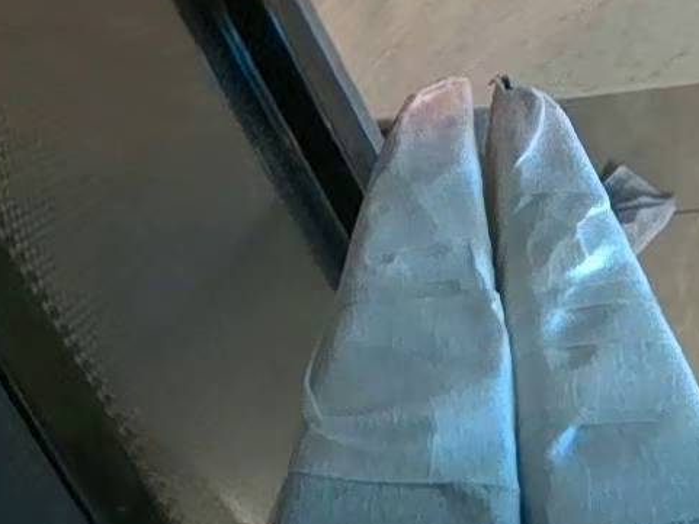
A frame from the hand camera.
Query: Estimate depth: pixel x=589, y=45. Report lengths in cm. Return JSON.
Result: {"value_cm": 35.1}
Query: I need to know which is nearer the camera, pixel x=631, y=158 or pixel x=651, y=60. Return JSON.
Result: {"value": "pixel x=651, y=60"}
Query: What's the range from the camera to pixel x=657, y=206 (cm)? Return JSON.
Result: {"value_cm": 112.1}
